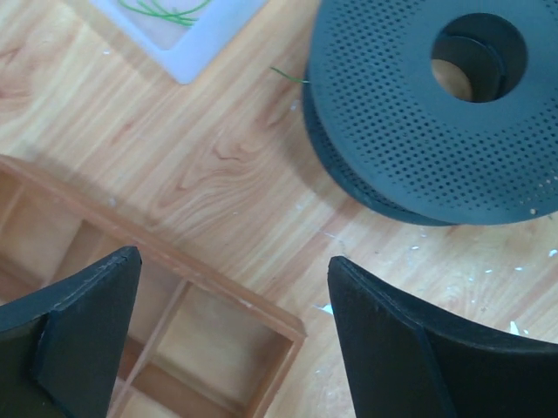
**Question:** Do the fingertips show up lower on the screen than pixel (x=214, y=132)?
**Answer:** Yes.

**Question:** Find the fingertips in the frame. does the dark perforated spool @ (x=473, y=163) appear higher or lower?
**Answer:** Higher.

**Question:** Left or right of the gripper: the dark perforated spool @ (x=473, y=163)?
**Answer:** Right.

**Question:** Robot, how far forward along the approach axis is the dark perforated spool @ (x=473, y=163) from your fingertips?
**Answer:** Approx. 8.3 cm.

